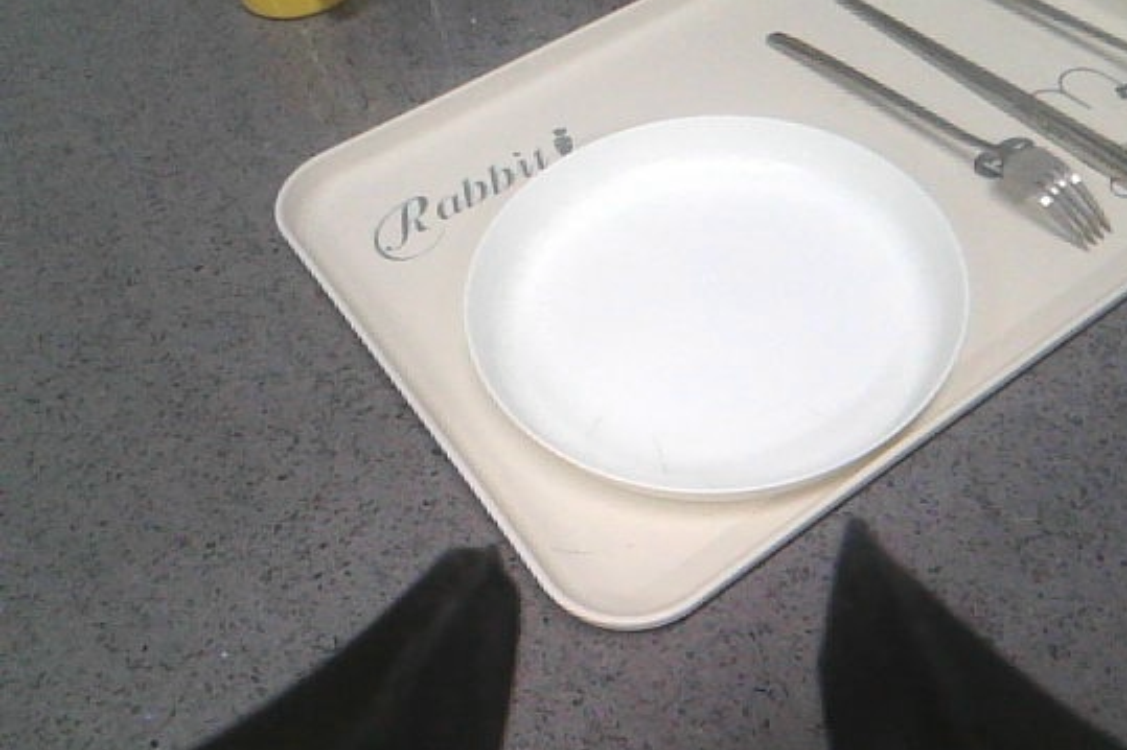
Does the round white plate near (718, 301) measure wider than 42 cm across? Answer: no
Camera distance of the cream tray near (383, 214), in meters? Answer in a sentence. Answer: In camera coordinates, the cream tray near (383, 214) has a depth of 0.436 m.
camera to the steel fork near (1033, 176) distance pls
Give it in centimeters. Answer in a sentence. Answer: The distance between the lens and the steel fork near (1033, 176) is 42.3 cm.
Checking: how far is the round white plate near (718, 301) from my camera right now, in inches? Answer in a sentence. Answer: The round white plate near (718, 301) is at a depth of 15.5 in.
